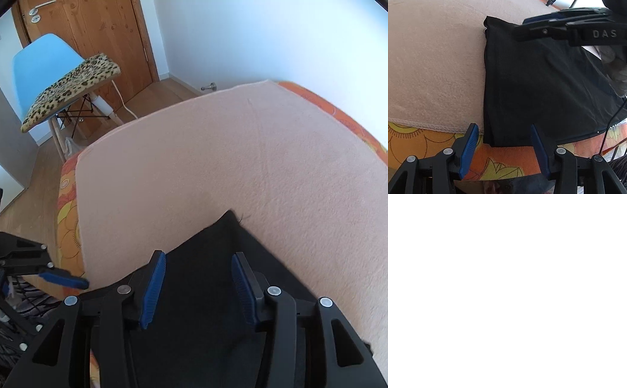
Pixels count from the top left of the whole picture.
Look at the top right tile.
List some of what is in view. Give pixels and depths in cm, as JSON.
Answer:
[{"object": "pink blanket", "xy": [422, 53], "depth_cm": 14.3}, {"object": "black pants", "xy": [538, 89], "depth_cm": 16.6}, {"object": "orange flowered sheet", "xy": [401, 142], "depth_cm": 9.6}]

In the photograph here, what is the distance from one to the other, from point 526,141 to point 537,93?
62 mm

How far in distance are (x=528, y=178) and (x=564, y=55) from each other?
16.85 inches

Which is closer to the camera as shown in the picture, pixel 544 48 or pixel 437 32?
pixel 437 32

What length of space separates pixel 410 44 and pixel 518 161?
21.3 centimetres

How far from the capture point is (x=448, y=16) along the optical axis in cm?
18.9

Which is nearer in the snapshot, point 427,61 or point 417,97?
point 417,97

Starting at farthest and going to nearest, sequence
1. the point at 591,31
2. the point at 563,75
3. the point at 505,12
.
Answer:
1. the point at 505,12
2. the point at 563,75
3. the point at 591,31

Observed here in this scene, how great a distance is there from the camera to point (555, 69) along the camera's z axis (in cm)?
20.3

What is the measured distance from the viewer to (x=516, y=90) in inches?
5.99

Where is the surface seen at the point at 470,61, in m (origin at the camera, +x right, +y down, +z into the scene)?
(-0.050, -0.047, 0.164)

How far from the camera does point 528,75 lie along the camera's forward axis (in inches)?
6.68

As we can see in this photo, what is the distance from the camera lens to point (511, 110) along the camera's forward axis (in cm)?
14.1

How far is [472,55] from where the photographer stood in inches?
6.67

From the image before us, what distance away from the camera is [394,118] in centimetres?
10.1

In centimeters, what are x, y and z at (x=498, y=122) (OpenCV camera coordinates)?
(-0.9, 2.6, 13.3)

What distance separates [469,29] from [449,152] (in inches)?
7.58

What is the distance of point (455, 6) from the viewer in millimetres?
212
